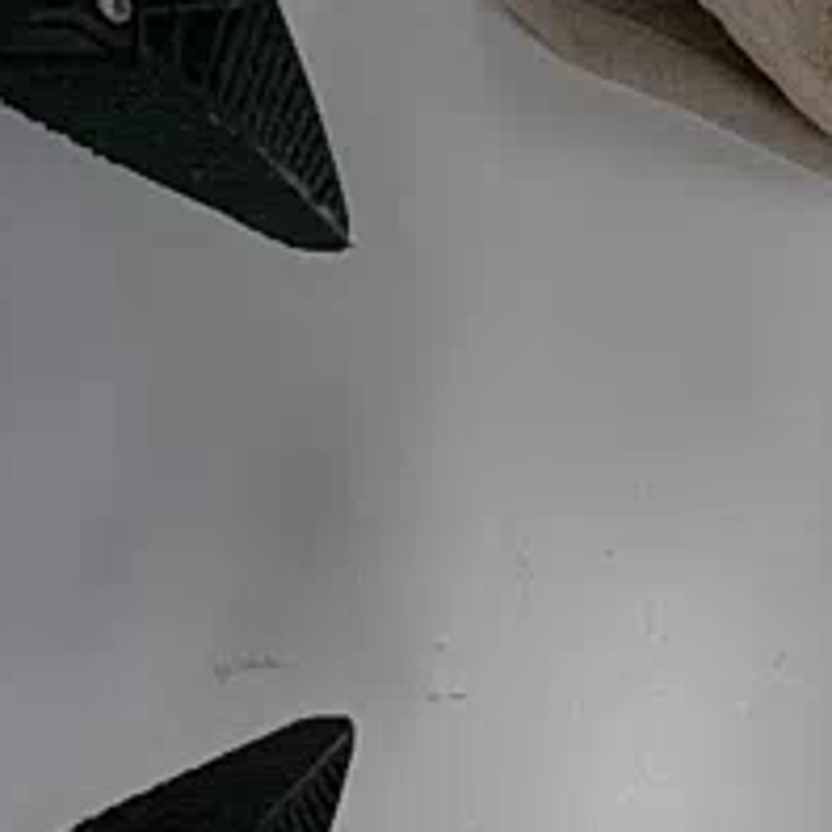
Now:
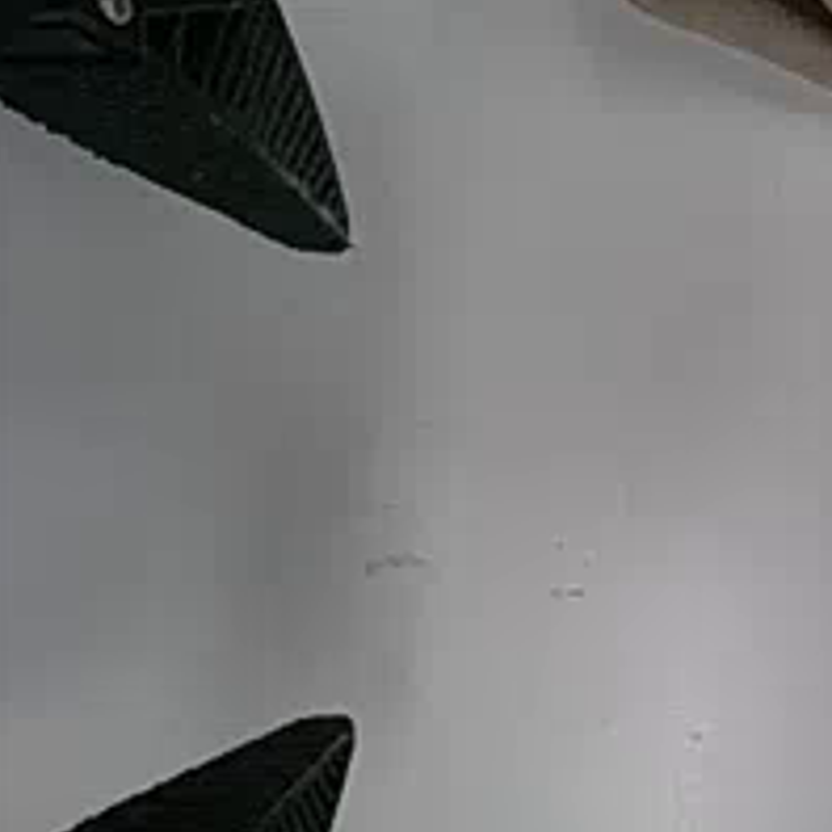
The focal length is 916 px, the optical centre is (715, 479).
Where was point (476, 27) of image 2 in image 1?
[380, 72]
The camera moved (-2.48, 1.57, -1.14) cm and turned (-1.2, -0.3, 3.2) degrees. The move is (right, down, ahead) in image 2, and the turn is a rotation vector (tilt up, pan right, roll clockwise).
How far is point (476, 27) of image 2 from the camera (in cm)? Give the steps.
Match in image 1: (380, 72)
Lens distortion: small
With the camera's turn undone = (380, 72) rotated by (1.2, 0.3, -3.2) degrees = (359, 69)
Parallax in x = 359 - 476 = -117 px
Pixels from centre = 359 - 715 = -356 px
Depth = (focal length * move right - pixels from centre * move ahead) / parallax = (916 * (-2.48) - (-356) * (-1.14)) / (-117) = (-2271.68 - 405.84) / (-117) = -2677.52 / (-117) = 22.9 cm
